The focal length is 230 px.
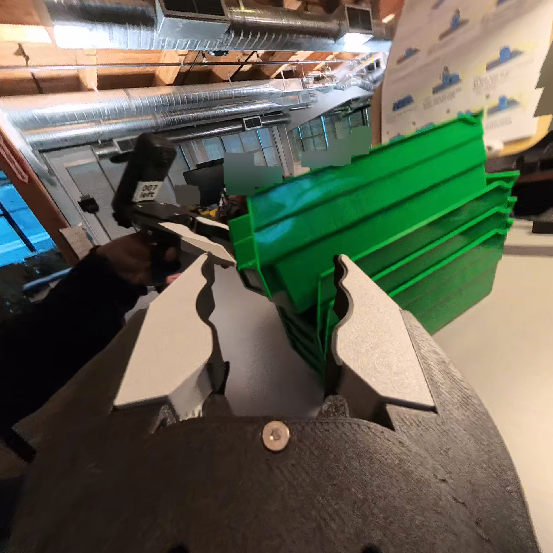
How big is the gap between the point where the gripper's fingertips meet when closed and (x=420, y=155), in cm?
17.2

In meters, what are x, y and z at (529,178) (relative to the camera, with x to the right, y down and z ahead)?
(1.275, -0.495, 1.168)

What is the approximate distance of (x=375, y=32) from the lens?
3791 millimetres

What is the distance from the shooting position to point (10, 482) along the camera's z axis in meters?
0.308

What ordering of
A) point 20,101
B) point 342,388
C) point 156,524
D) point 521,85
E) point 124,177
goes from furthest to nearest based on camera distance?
1. point 20,101
2. point 521,85
3. point 124,177
4. point 342,388
5. point 156,524

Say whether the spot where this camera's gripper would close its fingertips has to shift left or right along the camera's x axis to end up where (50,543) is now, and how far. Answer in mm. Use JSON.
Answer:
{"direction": "left", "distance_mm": 36}

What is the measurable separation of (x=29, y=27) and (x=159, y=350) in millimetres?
3676

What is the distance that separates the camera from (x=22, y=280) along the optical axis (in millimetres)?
3767

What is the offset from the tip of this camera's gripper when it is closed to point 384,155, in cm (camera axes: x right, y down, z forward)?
(9.5, -8.9, 4.7)

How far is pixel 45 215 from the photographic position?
2.266 metres

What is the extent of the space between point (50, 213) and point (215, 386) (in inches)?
125.27

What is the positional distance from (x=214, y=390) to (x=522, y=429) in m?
0.258

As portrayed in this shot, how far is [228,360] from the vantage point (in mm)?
366

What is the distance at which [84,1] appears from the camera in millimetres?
1772

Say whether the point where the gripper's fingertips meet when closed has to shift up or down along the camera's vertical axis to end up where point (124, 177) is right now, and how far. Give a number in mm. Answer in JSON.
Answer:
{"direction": "up", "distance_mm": 104}

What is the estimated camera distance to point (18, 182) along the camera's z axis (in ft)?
7.015

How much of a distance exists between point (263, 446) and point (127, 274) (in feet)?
1.045

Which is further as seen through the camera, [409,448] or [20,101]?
[20,101]

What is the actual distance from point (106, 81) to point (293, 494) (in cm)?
583.2

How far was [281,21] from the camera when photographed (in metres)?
2.763

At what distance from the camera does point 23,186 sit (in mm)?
2158

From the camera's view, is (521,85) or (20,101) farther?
(20,101)

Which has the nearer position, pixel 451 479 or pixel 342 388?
pixel 451 479

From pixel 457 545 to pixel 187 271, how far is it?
4.47 inches

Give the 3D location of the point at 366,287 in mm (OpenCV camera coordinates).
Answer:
(41, 5, 104)

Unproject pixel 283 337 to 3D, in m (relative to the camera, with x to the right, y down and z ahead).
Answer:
(0.011, 0.099, 0.379)

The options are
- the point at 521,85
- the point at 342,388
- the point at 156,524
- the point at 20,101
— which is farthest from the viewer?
the point at 20,101
